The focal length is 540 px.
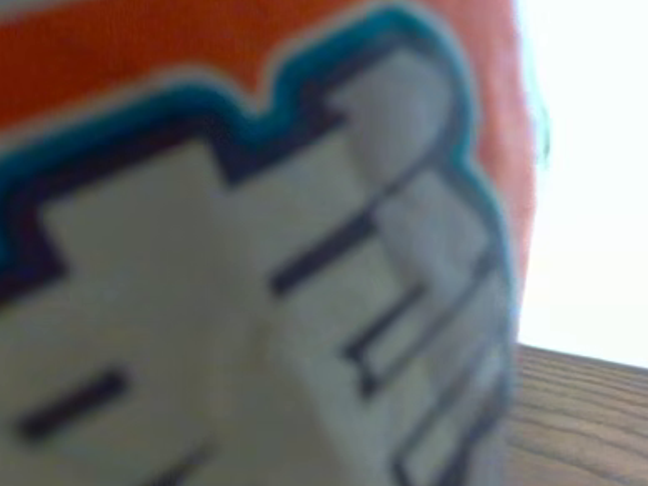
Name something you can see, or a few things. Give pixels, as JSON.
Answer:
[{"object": "orange packet", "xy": [140, 265]}]

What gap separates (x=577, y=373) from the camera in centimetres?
29.5

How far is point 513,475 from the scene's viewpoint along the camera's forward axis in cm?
25.2

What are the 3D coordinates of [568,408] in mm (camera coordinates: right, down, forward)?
(117, 80, 280)

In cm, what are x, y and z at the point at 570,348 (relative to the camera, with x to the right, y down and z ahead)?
(12.9, 5.6, 30.7)

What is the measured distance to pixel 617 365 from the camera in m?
0.302

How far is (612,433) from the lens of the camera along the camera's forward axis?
0.274 meters

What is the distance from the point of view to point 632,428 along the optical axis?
27.7cm

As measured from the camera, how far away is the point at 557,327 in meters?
0.305

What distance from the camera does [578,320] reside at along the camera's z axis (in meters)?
0.299

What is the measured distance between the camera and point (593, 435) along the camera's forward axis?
0.893 ft
